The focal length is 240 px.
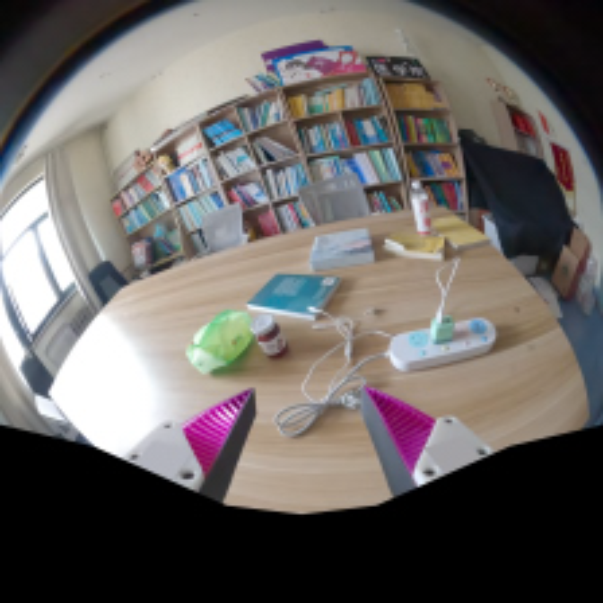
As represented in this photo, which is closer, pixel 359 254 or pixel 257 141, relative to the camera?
pixel 359 254

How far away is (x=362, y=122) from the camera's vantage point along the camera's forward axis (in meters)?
1.480

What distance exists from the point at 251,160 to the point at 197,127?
67.4 cm

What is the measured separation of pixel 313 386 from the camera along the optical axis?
1.390 ft

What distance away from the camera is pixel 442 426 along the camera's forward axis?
0.085m

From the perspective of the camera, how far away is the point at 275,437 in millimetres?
353

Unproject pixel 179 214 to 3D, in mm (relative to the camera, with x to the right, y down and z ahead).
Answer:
(-1281, -907, 2092)

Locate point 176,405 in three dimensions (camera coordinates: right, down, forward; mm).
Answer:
(-300, 248, 462)

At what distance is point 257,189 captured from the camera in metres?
1.910

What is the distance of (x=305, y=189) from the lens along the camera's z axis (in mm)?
1406

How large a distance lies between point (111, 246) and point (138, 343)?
91.67 inches

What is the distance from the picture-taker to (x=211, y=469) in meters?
0.069

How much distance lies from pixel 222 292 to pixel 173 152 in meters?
2.064

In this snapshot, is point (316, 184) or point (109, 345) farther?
point (316, 184)

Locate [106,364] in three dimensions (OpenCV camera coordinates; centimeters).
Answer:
(-82.5, 26.8, 69.5)

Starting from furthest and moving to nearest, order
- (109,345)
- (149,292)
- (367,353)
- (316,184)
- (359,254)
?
(316,184) → (149,292) → (109,345) → (359,254) → (367,353)

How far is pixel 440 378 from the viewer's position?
34.8cm

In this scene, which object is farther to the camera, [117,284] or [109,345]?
[117,284]

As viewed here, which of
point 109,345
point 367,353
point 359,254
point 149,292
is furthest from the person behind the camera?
point 149,292

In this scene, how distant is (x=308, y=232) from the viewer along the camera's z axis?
1090mm

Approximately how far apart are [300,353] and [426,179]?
1914 millimetres

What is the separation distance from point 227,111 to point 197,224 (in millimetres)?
1190

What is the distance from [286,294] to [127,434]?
0.617 meters
